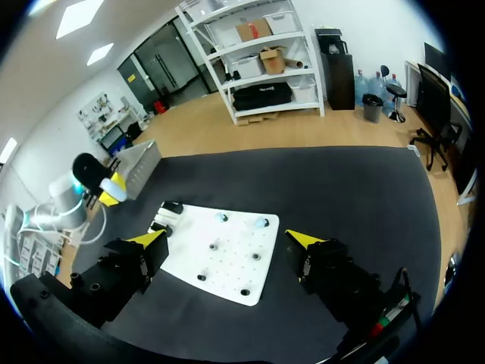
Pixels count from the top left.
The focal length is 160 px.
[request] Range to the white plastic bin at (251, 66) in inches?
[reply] 56.3 in
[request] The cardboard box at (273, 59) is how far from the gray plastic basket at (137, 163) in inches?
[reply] 60.8 in
